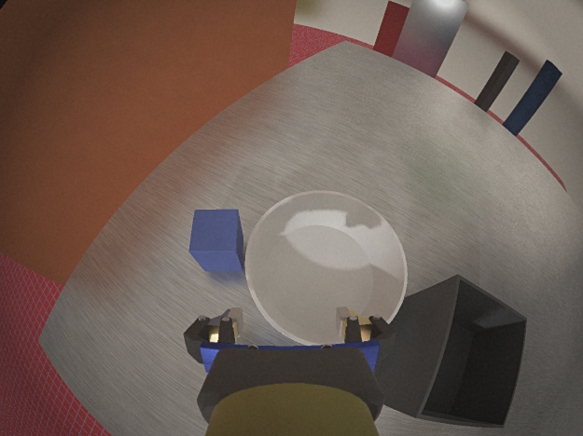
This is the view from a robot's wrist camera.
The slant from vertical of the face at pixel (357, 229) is 27°.
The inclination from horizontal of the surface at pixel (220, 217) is 0°.
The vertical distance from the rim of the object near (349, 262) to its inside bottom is 0.043 m.
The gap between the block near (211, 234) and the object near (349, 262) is 0.007 m.
